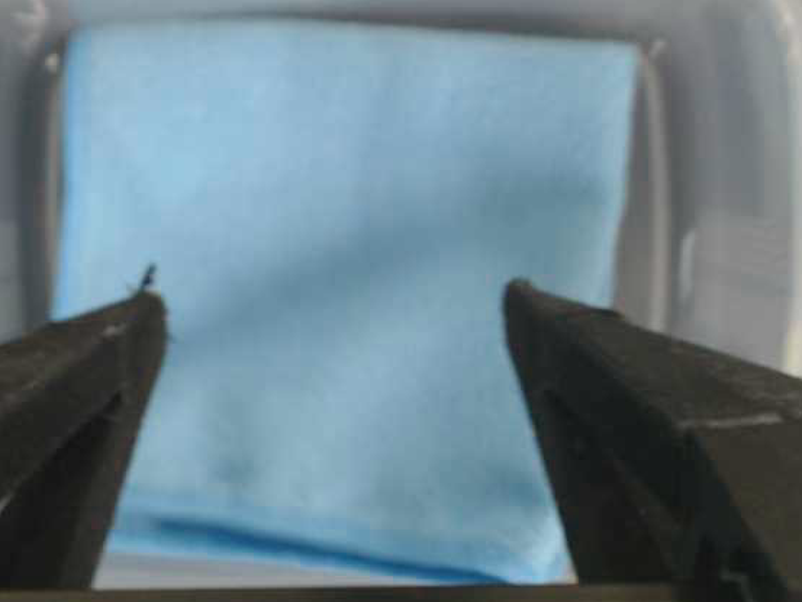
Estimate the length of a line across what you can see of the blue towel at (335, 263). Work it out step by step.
Actual span ≈ 13.3 cm
Endpoints: (313, 562), (353, 24)
Span in pixels = √((353 - 313)² + (562 - 24)²) = 539 px
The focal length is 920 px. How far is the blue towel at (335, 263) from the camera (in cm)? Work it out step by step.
Depth = focal length × actual span / span in pixels = 920 × 13.3 / 539 = 22.7 cm
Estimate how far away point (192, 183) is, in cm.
22.8
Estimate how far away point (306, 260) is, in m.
0.226
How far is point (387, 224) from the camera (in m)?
0.224
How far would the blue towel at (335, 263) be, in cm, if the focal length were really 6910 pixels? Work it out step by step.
Depth = focal length × actual span / span in pixels = 6910 × 13.3 / 539 = 170.5 cm
